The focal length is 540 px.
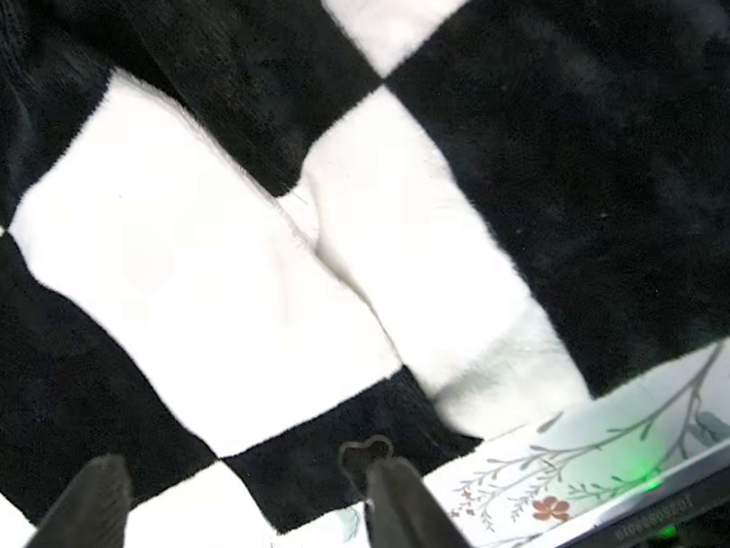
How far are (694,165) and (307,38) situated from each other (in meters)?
0.120

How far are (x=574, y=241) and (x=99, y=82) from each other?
0.165 m

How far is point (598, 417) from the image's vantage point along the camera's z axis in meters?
0.245

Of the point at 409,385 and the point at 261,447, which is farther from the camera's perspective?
the point at 261,447

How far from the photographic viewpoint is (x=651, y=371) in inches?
9.06

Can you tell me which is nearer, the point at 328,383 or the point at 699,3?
the point at 699,3

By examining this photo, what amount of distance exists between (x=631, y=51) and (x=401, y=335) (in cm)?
12.0

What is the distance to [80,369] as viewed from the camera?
25.2 centimetres

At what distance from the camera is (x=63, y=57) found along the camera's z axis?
155 millimetres

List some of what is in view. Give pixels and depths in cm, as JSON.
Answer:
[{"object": "pillowcase", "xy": [173, 253], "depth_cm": 21.5}]

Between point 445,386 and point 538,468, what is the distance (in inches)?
2.44

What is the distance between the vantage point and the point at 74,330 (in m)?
0.239

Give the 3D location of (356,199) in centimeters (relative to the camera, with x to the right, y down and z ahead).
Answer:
(-0.5, -2.6, 19.8)

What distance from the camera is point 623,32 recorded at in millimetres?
159

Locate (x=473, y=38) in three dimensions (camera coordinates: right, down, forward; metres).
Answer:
(0.031, -0.066, 0.163)

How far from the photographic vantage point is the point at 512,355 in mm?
222

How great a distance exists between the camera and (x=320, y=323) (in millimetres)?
227

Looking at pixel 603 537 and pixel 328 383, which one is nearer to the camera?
pixel 328 383
